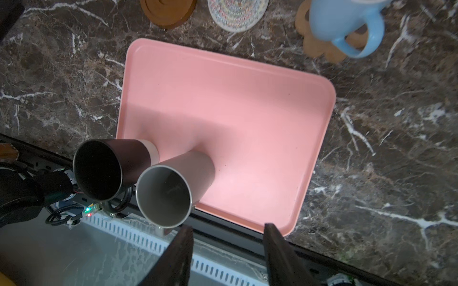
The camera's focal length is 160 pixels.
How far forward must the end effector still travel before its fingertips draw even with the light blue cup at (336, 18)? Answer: 16.3 centimeters
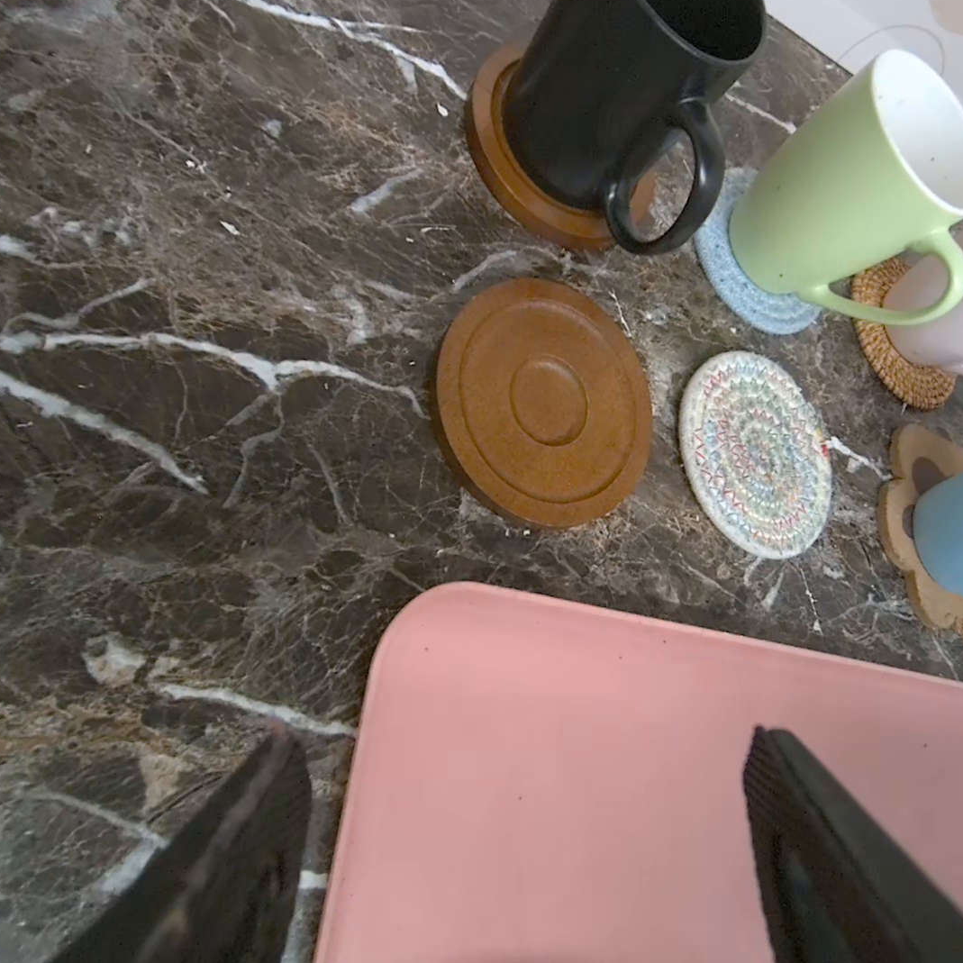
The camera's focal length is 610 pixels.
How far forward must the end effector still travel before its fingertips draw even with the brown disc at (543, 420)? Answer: 18.1 centimeters
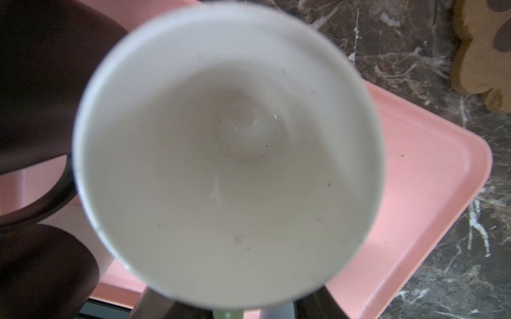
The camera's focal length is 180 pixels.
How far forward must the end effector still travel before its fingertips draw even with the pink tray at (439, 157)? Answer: 7.8 centimeters
